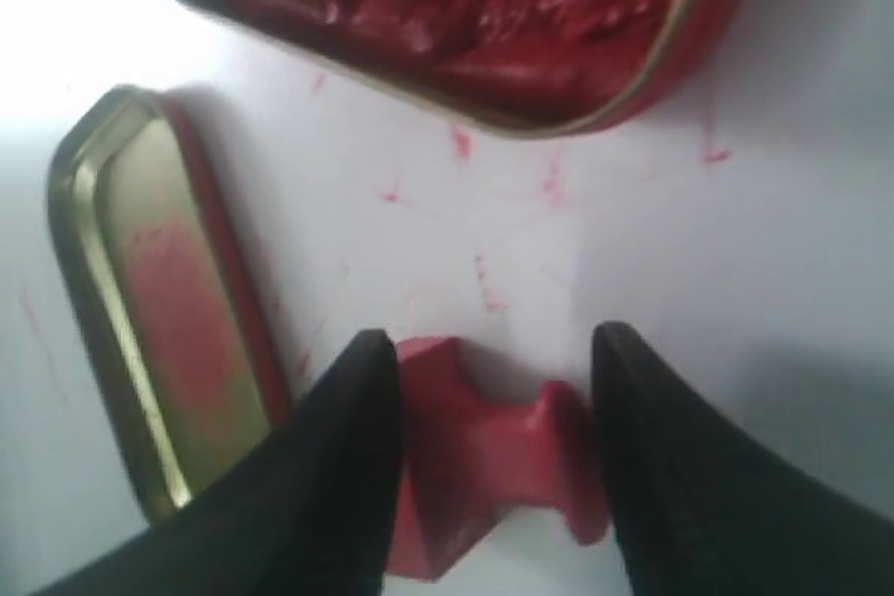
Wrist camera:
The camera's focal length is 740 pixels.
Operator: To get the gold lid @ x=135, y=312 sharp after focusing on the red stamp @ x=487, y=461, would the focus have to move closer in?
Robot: No.
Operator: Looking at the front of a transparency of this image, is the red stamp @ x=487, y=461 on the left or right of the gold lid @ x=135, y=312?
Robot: Right.
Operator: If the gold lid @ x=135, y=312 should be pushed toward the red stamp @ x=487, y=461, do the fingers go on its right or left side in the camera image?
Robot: Left.
